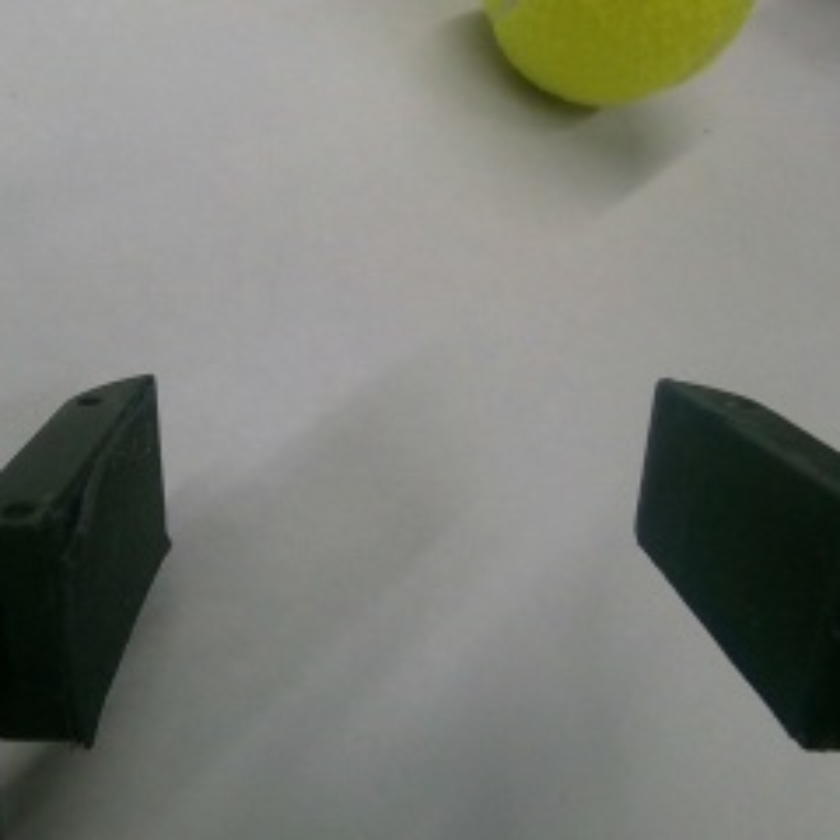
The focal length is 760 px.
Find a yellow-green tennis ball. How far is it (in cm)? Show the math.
Position in the image: (600, 50)
Endpoints: (505, 52), (719, 52)
Apparent size = 719 - 505 = 214 px
True size ≈ 4.9 cm
Distance = focal length × true size / apparent size = 760 × 4.9 / 214 = 17.4 cm
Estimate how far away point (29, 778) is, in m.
0.10
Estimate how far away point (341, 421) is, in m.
0.14
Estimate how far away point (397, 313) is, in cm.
15.6
